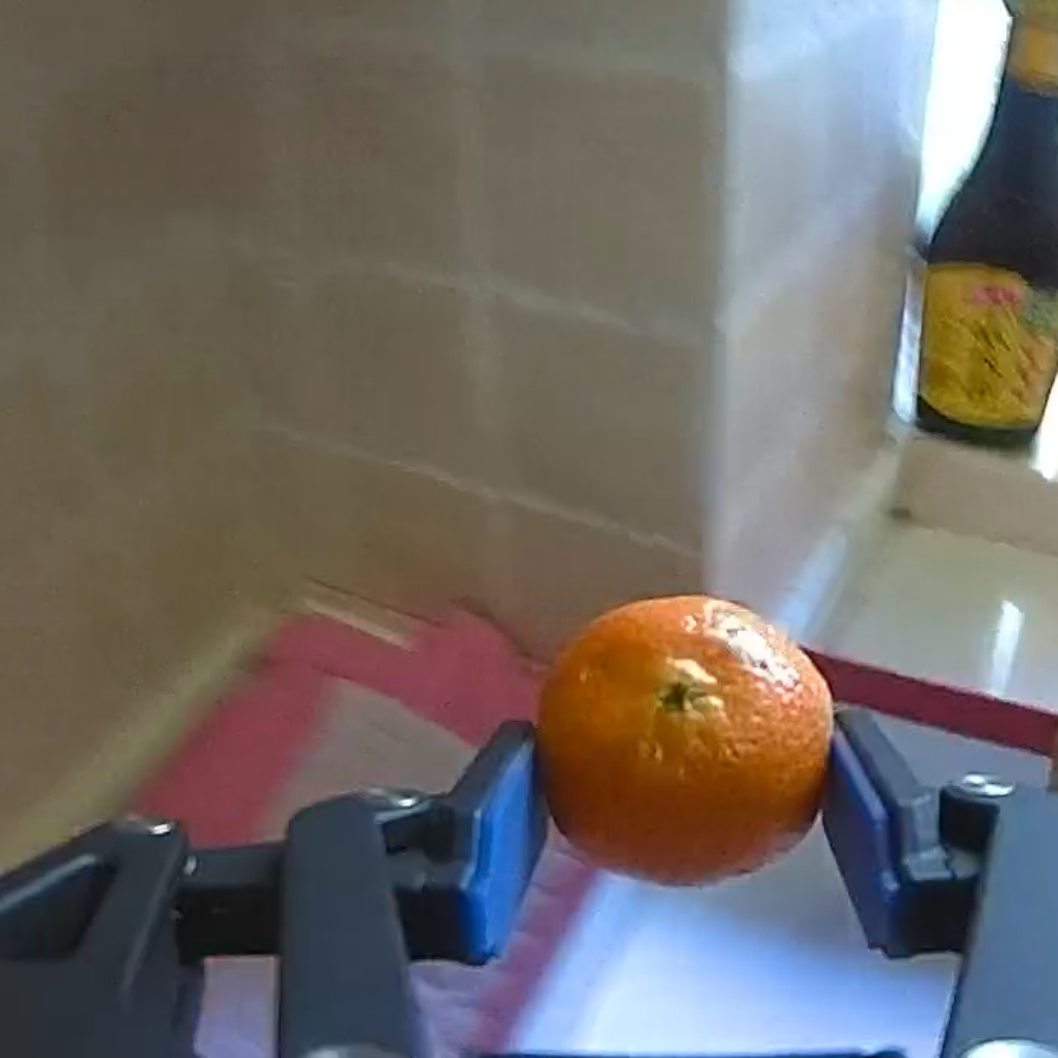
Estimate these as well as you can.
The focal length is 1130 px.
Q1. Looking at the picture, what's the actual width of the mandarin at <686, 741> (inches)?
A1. 1.4 inches

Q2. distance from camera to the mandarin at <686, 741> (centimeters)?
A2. 12.9 centimeters

